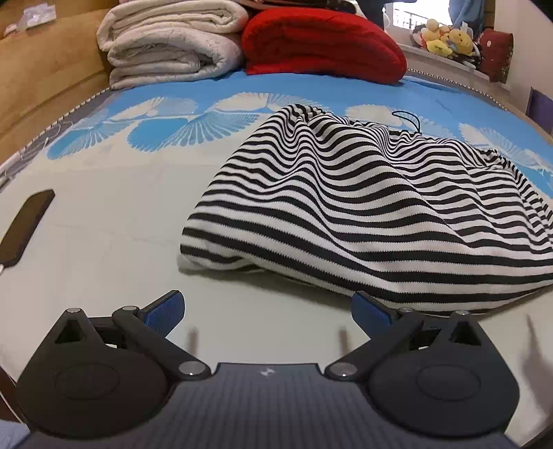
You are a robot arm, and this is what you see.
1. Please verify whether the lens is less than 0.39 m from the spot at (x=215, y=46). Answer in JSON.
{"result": false}
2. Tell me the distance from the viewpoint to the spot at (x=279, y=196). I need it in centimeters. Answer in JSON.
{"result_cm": 20.9}
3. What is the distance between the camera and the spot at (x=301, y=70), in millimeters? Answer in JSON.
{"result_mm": 751}
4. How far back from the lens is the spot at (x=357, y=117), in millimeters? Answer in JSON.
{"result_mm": 483}
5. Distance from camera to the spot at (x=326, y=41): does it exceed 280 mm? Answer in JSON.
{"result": true}
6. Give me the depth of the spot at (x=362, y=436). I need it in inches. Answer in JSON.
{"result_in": 1.4}
